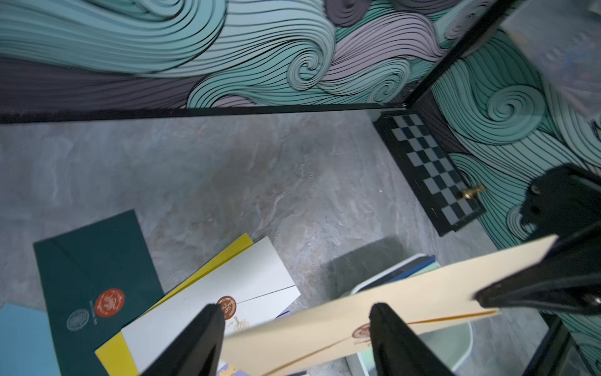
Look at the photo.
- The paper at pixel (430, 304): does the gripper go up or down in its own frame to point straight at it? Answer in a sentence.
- In gripper coordinates, pointing straight at the paper at pixel (430, 304) requires the gripper to move down.
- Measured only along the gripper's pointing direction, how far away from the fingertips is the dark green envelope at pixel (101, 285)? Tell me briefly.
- 13.3 cm more.
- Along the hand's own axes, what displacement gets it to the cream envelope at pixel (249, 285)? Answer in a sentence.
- It's 7.5 cm left, 18.8 cm down and 17.4 cm forward in the gripper's frame.
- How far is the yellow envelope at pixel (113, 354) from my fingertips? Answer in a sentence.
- It measures 30.4 cm.
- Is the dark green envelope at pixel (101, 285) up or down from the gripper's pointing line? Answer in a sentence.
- It's down in the gripper's frame.
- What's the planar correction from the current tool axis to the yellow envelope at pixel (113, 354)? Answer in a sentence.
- Move 22.2 cm left and 19.2 cm down.
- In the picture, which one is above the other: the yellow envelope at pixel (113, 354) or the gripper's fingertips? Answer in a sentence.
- In the picture, the gripper's fingertips are above the yellow envelope at pixel (113, 354).
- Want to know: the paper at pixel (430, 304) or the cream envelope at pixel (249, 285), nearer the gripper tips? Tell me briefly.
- The paper.
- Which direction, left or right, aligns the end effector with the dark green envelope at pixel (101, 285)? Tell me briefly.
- Confirmed: left.
